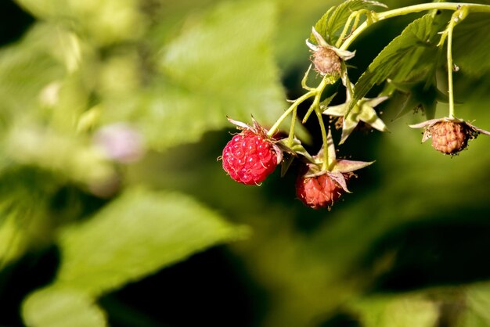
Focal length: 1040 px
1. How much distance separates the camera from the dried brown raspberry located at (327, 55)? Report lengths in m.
Around 0.252 m.
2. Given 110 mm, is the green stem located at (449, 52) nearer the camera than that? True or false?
False
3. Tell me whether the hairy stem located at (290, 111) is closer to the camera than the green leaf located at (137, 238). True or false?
True
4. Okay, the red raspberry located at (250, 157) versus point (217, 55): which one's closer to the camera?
The red raspberry located at (250, 157), by the look of it.
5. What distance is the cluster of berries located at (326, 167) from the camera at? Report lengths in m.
0.275 m or so.
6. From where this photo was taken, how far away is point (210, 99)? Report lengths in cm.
The camera is 38.8 cm from point (210, 99).
